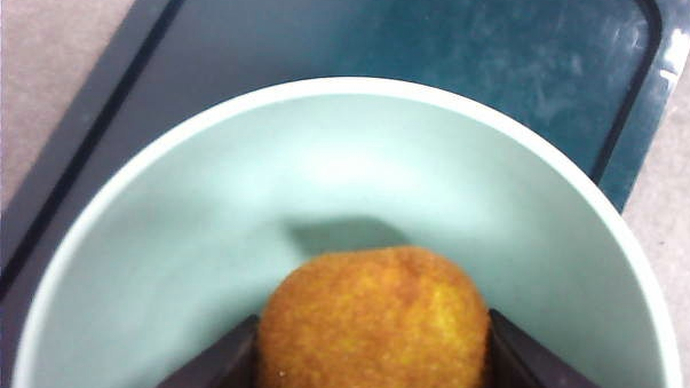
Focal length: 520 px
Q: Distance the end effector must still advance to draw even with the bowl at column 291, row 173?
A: 24 mm
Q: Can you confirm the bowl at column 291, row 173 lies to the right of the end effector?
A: no
